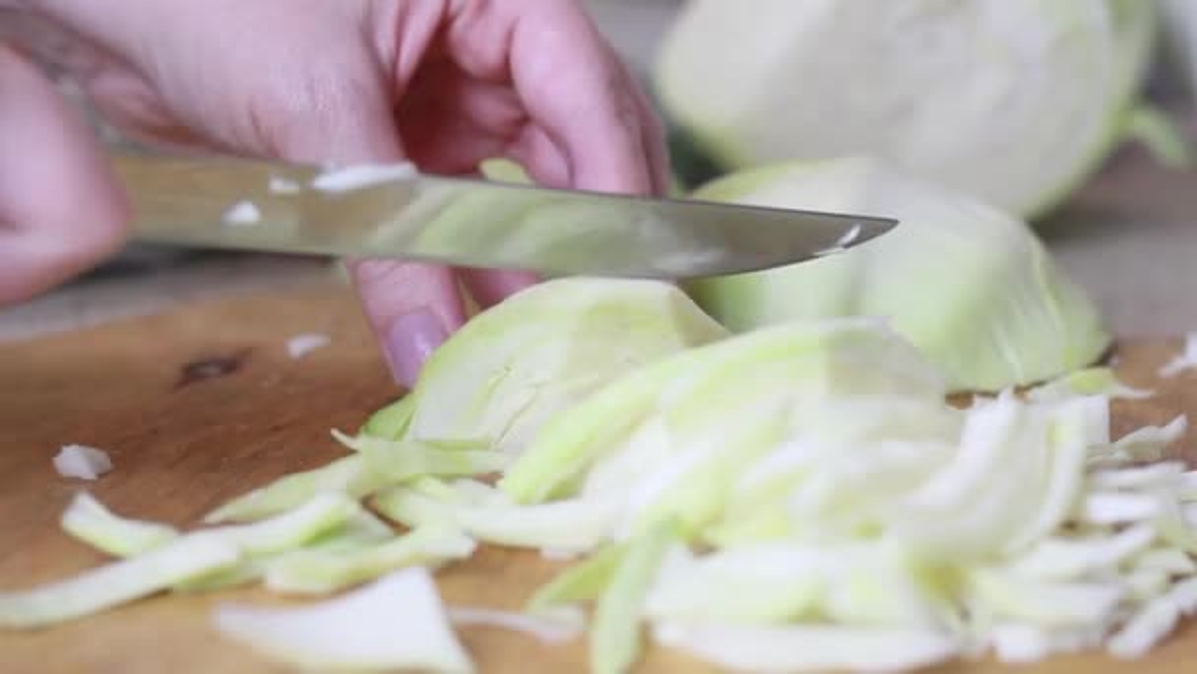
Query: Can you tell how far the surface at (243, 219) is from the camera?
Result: 0.491 m
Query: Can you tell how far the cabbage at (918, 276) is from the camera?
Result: 0.619 m
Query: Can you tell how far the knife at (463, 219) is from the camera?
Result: 0.516 m
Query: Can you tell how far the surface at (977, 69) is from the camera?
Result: 0.836 m
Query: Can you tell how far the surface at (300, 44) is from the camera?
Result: 0.549 m
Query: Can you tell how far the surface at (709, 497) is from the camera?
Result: 0.478 m
